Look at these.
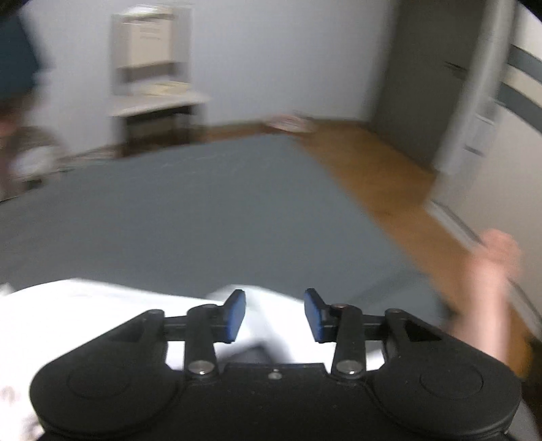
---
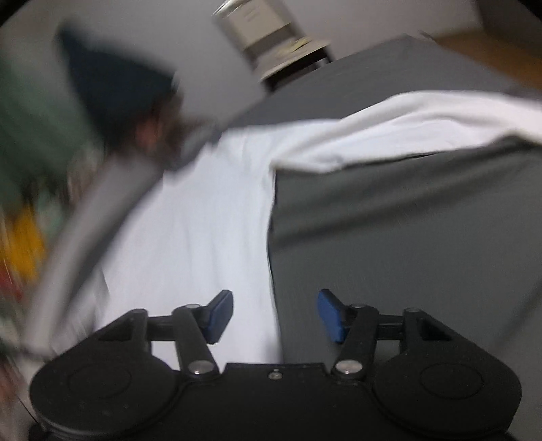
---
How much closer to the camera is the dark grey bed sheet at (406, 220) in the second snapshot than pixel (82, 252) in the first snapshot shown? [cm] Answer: 8
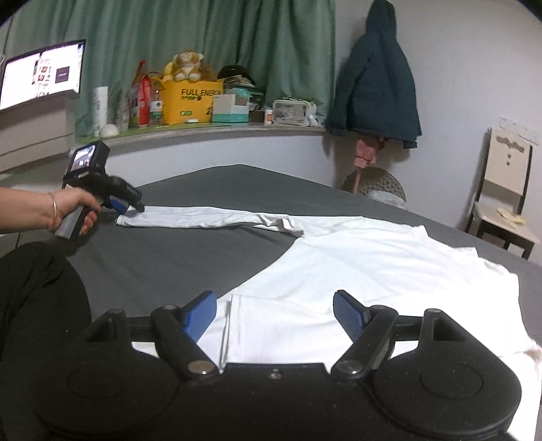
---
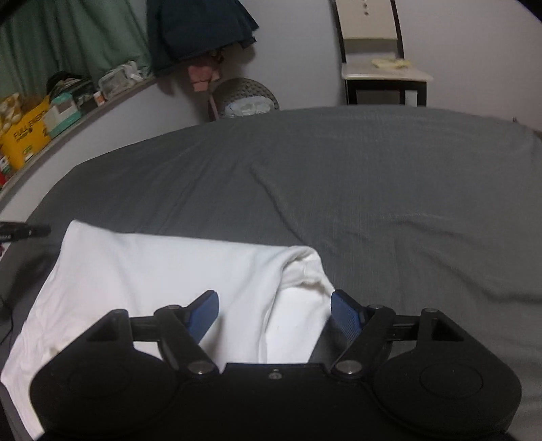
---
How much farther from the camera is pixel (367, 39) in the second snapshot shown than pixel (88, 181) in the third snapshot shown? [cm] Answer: 94
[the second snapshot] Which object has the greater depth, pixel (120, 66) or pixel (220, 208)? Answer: pixel (120, 66)
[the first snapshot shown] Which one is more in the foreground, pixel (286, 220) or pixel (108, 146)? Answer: pixel (286, 220)
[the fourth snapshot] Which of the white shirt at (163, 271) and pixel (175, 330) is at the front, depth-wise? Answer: pixel (175, 330)
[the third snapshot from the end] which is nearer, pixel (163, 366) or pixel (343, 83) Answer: pixel (163, 366)
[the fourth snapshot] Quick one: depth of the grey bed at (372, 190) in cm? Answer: 27
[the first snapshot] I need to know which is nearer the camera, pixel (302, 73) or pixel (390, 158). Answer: pixel (302, 73)
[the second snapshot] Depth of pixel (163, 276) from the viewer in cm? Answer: 40
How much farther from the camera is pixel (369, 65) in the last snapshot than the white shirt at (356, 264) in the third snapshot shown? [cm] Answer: 66
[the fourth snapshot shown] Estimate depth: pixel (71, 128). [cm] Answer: 66
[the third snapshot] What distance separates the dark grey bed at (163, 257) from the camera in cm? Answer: 33
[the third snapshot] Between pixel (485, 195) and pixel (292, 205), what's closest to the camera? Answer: pixel (292, 205)
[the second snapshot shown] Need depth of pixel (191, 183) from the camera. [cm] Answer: 56
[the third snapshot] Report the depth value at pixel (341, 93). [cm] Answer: 119
